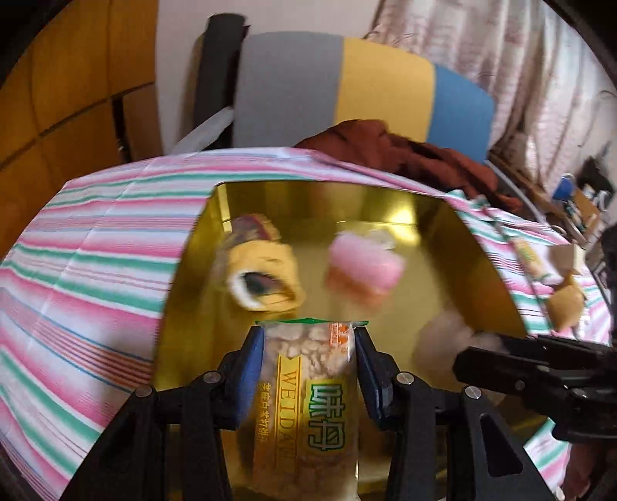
Determine the additional camera distance of the spot at pixel (218, 299) over the spot at pixel (427, 407).
Options: 37.9 in | 5.2 in | 19.6 in | 10.1 in
Answer: 5.2 in
Which is closer: the spot at pixel (502, 190), the spot at pixel (380, 328)?
Options: the spot at pixel (502, 190) | the spot at pixel (380, 328)
Answer: the spot at pixel (380, 328)
Answer this for the image: the spot at pixel (152, 250) closer to the camera than the spot at pixel (184, 144)?
Options: No | Yes
Answer: Yes
Estimate depth: the spot at pixel (316, 389).
Options: 3.7 in | 2.1 in
Answer: 3.7 in
